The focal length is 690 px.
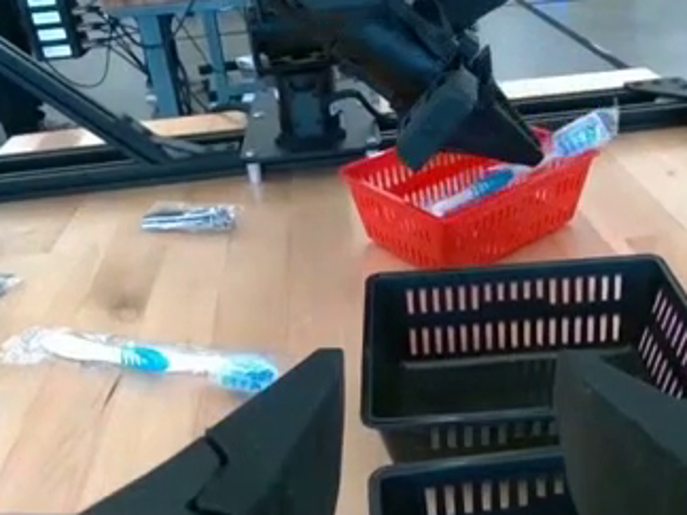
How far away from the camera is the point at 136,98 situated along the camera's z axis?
6.731 ft

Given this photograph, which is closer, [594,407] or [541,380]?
[594,407]

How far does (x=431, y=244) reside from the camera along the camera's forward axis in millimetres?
438

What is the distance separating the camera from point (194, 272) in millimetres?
496

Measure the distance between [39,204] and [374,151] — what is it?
0.988 ft

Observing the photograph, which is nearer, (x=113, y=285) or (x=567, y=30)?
(x=113, y=285)

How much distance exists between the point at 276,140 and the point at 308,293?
0.751 feet

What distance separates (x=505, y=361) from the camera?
37.1 centimetres

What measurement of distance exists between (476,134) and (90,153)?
0.398m

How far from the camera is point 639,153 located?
1.933 feet

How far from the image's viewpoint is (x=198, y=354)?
1.336 feet

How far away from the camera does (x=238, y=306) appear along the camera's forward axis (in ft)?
1.482

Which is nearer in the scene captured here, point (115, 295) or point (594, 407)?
point (594, 407)

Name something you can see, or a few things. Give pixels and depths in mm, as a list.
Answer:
- red bin [473,215]: 432 mm

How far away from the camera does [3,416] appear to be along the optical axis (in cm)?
38.6

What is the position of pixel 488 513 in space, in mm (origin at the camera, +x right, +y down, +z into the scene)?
(55, 97, 255)

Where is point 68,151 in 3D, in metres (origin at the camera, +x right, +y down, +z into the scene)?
(-0.261, -0.101, 0.676)

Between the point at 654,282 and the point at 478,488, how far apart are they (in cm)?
16.4
